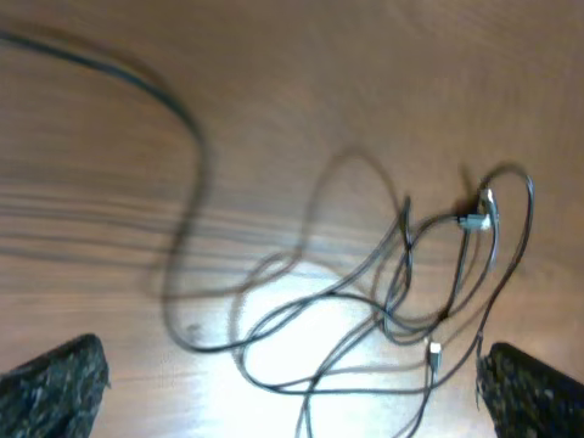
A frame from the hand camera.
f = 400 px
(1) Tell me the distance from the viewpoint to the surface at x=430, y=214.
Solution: The surface at x=430, y=214 sits about 30 centimetres away.
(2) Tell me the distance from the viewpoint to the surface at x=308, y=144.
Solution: The surface at x=308, y=144 sits about 23 centimetres away.
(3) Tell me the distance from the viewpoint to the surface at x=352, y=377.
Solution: The surface at x=352, y=377 sits about 31 centimetres away.
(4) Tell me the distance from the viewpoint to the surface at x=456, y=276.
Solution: The surface at x=456, y=276 sits about 33 centimetres away.
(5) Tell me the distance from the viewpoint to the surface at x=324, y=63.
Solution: The surface at x=324, y=63 sits about 22 centimetres away.
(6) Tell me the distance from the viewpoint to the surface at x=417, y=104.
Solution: The surface at x=417, y=104 sits about 26 centimetres away.
